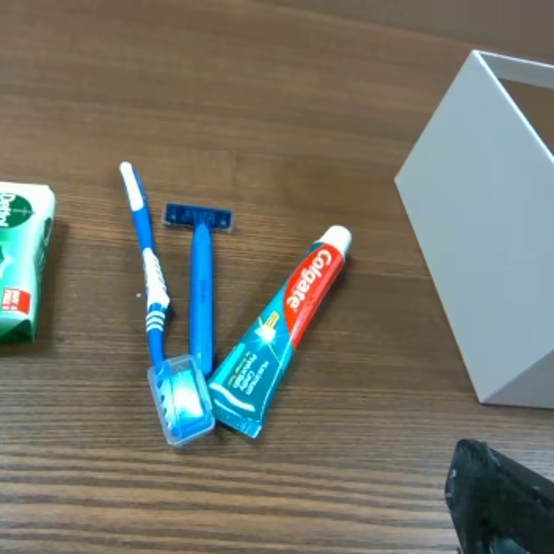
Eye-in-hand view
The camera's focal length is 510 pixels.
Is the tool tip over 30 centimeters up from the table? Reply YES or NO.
NO.
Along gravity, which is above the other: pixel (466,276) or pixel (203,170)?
Pixel (466,276).
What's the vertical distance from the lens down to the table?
21.6 centimeters.
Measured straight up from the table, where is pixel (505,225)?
6.5 centimeters.
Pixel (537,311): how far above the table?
5.7 centimeters.
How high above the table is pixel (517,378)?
2.8 centimeters.
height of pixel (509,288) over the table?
4.9 centimeters.
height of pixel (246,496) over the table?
0.0 centimeters.
